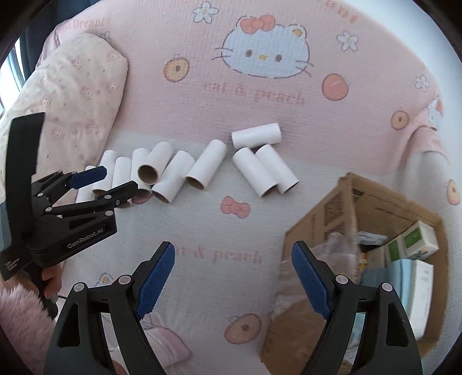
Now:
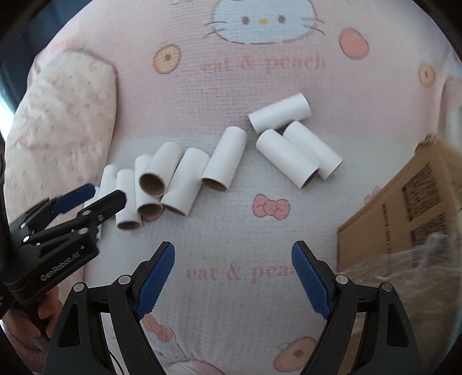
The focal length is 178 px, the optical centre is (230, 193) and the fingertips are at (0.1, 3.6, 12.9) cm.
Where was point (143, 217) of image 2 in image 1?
[134, 199]
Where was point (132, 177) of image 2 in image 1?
[129, 165]
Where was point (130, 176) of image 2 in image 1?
[128, 164]
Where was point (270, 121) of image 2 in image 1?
[247, 141]
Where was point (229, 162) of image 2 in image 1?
[209, 167]
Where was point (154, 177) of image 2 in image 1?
[152, 170]
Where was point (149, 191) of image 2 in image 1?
[144, 179]
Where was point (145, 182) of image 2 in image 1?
[142, 172]
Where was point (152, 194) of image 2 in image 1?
[146, 182]
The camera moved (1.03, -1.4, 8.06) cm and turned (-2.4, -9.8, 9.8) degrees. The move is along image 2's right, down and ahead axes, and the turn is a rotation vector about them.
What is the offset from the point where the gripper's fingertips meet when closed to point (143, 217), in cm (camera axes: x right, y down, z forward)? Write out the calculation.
Match in image 1: (134, 199)
Lens distortion: too large to triangulate
Depth by eye ≈ 25.7 cm
Right of the camera ≈ -13.8 cm
Down from the camera ≈ 3.9 cm
Offset = (right, down, depth) − fingertips = (-13.8, 3.9, 25.7) − (0.1, 3.6, 12.9) = (-13.9, 0.3, 12.8) cm
Between the fingers? no
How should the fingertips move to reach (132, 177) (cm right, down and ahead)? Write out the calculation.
Match in image 1: (129, 165)
Lens distortion: too large to triangulate
Depth by eye ≈ 27.2 cm
Right of the camera ≈ -17.0 cm
Down from the camera ≈ -2.7 cm
Offset = (right, down, depth) − fingertips = (-17.0, -2.7, 27.2) − (0.1, 3.6, 12.9) = (-17.1, -6.3, 14.3) cm
Between the fingers? no
